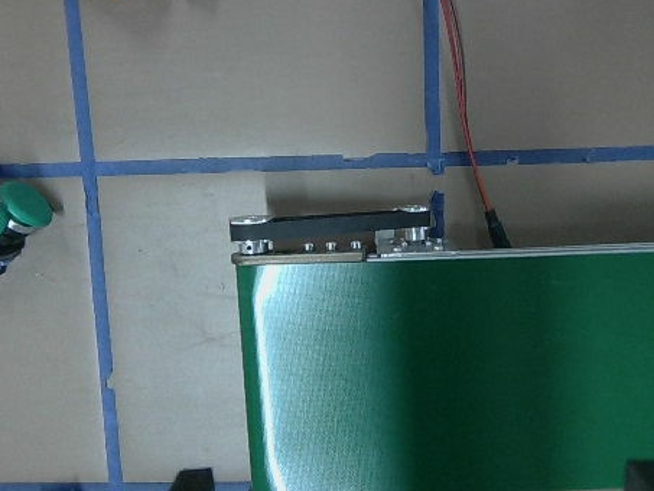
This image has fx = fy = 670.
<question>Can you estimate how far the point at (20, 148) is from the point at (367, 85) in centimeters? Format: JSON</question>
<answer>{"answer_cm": 24.6}</answer>
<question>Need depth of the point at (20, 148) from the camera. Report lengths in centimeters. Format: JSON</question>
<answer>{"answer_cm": 47.8}</answer>
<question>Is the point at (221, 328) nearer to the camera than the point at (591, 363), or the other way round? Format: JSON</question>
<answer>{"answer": "point at (591, 363)"}</answer>
